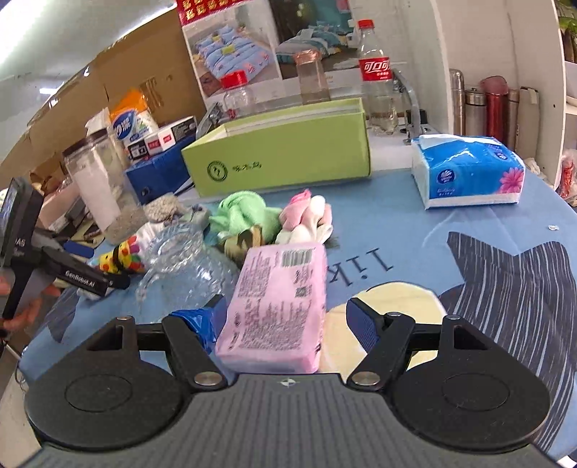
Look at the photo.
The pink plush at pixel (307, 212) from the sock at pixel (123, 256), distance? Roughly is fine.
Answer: ~23 centimetres
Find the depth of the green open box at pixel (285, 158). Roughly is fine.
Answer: ~36 centimetres
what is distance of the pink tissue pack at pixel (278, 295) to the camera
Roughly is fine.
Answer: ~19 centimetres
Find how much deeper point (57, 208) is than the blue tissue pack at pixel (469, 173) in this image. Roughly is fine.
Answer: ~32 centimetres
